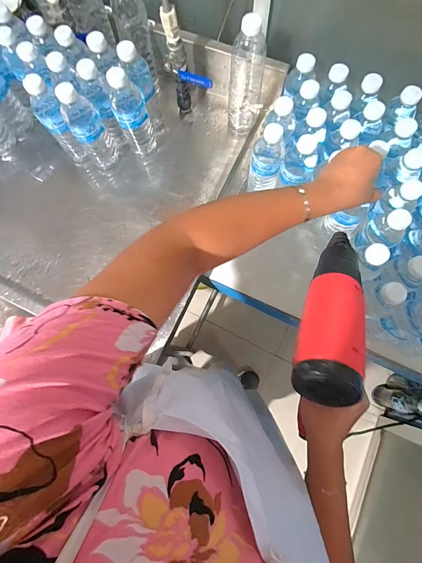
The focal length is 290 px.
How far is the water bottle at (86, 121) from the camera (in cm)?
54.7
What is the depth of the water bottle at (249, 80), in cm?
54.6
